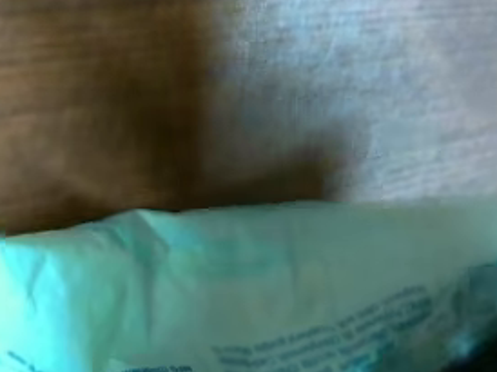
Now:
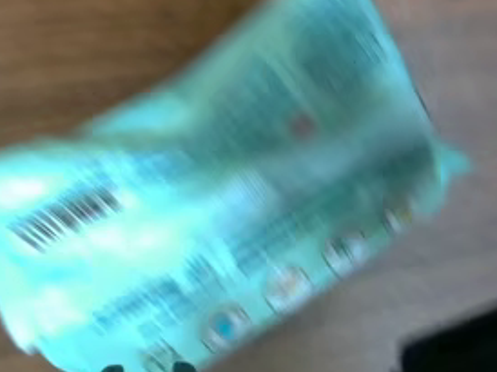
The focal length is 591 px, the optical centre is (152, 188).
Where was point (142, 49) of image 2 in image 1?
out of view
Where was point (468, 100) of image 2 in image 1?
out of view
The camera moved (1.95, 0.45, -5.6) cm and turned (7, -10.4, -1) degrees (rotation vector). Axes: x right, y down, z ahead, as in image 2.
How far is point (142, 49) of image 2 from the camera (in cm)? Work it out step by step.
Match in image 1: out of view, so can't triangulate
Depth ≈ 16.1 cm
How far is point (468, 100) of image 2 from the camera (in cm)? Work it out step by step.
Match in image 1: out of view, so can't triangulate
Depth ≈ 19.4 cm
